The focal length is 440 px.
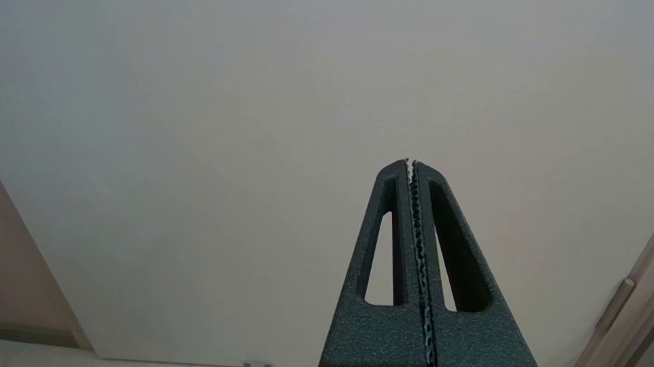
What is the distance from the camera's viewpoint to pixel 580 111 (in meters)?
0.46

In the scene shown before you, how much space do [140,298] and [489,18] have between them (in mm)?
689

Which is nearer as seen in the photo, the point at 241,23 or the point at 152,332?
the point at 241,23

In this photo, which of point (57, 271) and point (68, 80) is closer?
point (68, 80)

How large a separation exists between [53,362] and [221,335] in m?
0.35

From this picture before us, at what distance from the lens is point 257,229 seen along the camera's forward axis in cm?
62.8

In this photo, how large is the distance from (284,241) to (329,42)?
0.30 m

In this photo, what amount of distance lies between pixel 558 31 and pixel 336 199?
32.0cm

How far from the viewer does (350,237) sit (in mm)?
618

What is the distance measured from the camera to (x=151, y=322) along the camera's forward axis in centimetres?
79.8

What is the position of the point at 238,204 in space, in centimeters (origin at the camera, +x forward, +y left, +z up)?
(60.7, 11.9, -2.9)

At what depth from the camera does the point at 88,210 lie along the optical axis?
0.65m

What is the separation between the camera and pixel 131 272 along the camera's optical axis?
72.8 centimetres

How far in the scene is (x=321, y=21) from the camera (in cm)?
44.7

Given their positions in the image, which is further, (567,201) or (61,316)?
(61,316)

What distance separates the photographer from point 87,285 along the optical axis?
76.2cm

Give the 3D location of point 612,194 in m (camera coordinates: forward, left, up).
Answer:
(0.514, -0.356, -0.014)

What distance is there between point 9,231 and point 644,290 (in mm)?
995

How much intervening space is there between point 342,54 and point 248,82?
0.11 meters

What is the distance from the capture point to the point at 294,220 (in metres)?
0.61

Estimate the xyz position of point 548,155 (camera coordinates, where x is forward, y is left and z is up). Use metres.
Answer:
(0.495, -0.262, 0.033)
